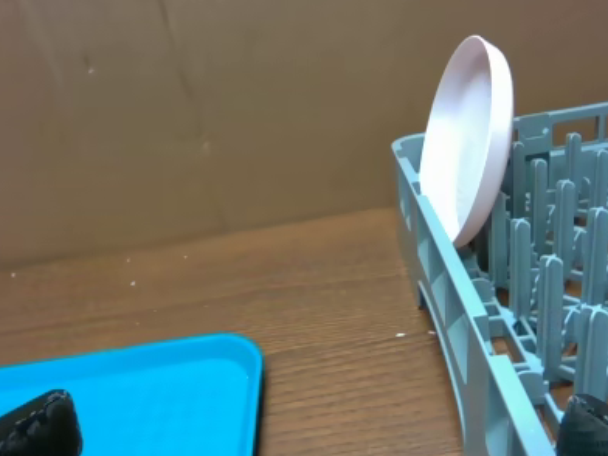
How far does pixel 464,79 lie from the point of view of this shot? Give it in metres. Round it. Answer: 0.46 metres
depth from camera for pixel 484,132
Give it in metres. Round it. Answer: 0.43 metres
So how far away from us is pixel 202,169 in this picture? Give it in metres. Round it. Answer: 0.61 metres
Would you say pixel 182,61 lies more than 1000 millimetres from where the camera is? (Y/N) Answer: N
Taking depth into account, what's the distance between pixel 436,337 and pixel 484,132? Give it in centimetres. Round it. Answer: 18 centimetres
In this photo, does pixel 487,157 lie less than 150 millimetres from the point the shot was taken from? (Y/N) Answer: N
